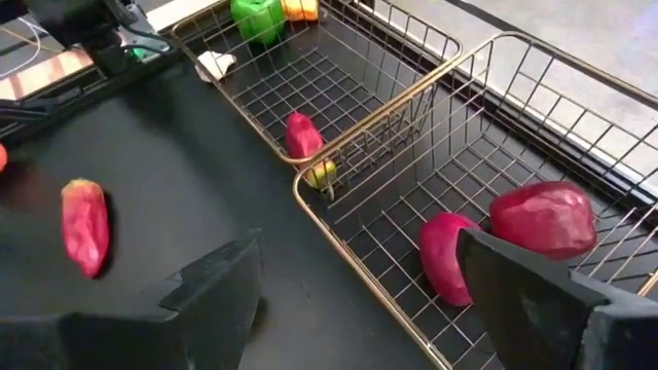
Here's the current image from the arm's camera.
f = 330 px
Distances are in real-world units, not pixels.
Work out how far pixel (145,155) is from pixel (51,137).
~0.177 metres

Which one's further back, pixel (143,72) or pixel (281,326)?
pixel (143,72)

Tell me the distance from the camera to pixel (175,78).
~0.550 metres

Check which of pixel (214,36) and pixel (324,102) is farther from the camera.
pixel (214,36)

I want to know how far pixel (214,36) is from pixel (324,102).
~0.266 metres

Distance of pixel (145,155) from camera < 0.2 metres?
nope

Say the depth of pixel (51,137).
~0.510 metres

